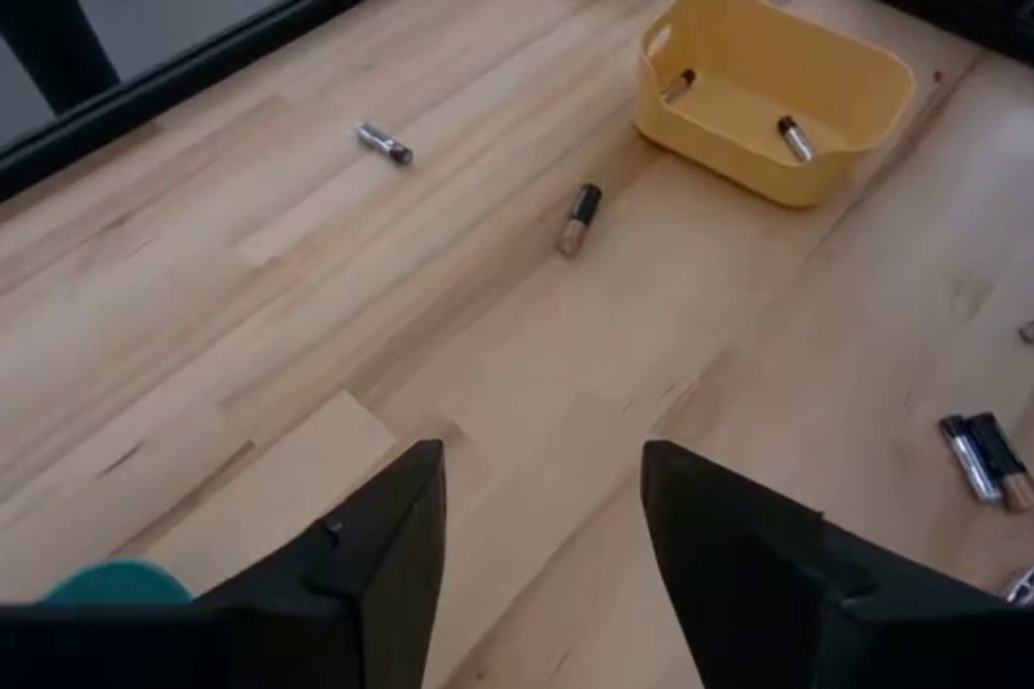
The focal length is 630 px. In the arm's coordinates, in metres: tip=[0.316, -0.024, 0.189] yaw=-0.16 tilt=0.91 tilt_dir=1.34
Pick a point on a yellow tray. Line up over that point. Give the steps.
Yellow tray: pixel (779, 67)
Where the gripper would land: (470, 634)
Gap right in the picture ≈ 0.202 m
Gap up in the picture ≈ 0.351 m
Picture right, in the arm's axes = (cos(yaw), sin(yaw)) = (cos(-0.16), sin(-0.16)) = (0.987, -0.159)
Picture up, in the arm's axes = (-sin(yaw), cos(yaw)) = (0.159, 0.987)
Move = gap right × picture right + gap up × picture up = 0.202 × (0.987, -0.159) + 0.351 × (0.159, 0.987) = (0.255, 0.314) m
Target = tip + move = (0.316, -0.024) + (0.255, 0.314) = (0.571, 0.290) m
Length of the move = √(0.255² + 0.314²) = 0.405 m
Lined up already (within 0.02 m)? 0.405 ≥ 0.02, so no
